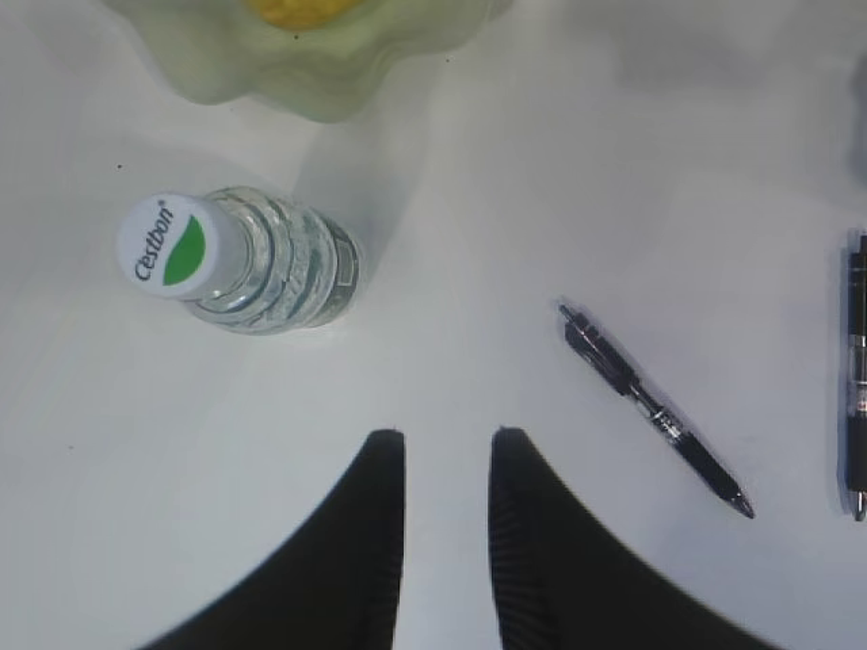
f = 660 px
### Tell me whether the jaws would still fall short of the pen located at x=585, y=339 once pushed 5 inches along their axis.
Yes.

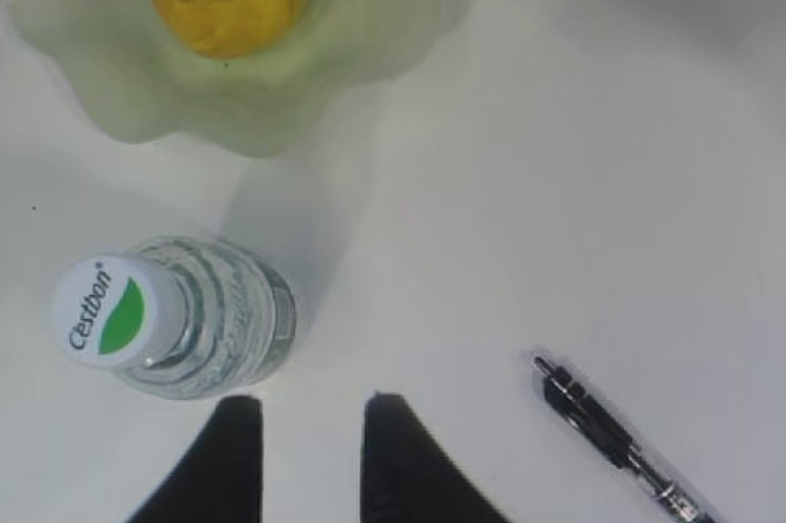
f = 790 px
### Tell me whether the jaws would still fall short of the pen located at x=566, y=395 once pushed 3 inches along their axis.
Yes.

